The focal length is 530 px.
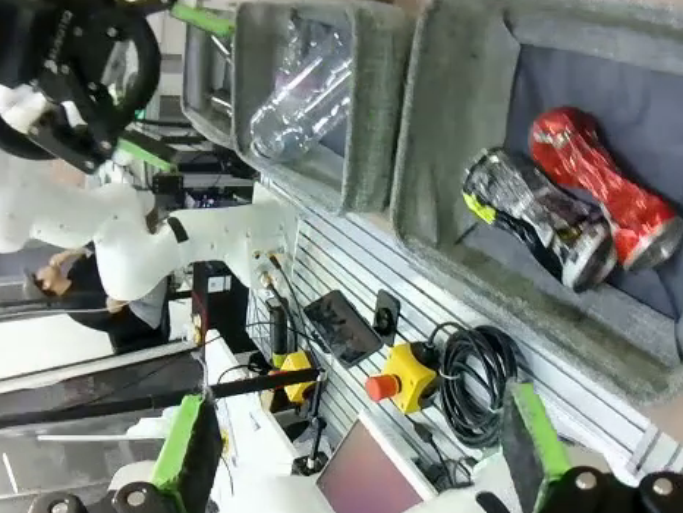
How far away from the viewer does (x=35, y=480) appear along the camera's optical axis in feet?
9.159

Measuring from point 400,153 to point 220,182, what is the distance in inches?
90.22

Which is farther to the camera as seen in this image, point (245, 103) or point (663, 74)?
point (245, 103)

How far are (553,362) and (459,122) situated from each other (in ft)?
1.008

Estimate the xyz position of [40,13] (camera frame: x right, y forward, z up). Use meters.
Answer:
(-0.169, 0.243, 0.136)

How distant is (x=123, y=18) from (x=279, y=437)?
89.7 cm

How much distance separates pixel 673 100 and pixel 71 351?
4244 millimetres

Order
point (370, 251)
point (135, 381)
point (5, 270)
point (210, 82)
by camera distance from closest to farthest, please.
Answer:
point (370, 251)
point (210, 82)
point (135, 381)
point (5, 270)

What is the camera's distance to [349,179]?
52.6 centimetres

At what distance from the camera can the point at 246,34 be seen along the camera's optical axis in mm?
686

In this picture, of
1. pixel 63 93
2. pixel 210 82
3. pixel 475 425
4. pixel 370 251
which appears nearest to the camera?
pixel 63 93

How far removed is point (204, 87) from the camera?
1002 mm

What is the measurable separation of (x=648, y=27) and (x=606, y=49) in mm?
57

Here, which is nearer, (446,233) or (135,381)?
(446,233)

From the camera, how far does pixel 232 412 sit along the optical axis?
1.245m

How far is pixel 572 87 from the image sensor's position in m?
0.375

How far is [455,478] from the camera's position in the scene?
0.727m

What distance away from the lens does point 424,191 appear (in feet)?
1.525

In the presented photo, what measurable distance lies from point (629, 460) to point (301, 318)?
747 millimetres

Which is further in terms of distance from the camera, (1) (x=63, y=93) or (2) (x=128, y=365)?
(2) (x=128, y=365)

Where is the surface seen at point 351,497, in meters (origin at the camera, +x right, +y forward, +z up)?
(0.016, 0.858, -0.418)

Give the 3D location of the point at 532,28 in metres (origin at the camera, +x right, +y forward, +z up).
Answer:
(0.156, 0.390, 0.187)

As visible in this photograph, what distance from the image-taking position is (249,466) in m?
1.181
